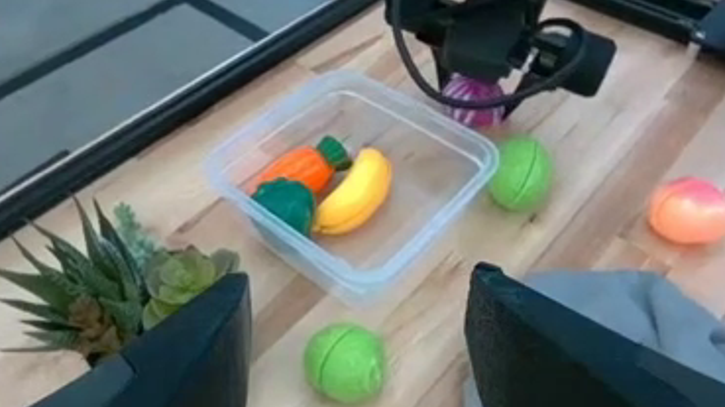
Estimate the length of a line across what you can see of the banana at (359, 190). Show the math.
True size ≈ 7.8 cm
Opposite edges: (328, 233), (385, 158)
Apparent size = √((385 - 328)² + (233 - 158)²) = 94 px
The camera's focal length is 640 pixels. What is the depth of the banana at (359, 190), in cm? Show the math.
Depth = focal length × true size / apparent size = 640 × 7.8 / 94 = 53.1 cm
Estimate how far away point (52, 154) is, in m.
1.790
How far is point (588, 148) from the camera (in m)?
0.569
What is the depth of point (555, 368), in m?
0.075
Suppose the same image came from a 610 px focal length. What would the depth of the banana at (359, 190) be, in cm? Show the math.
Depth = focal length × true size / apparent size = 610 × 7.8 / 94 = 50.6 cm
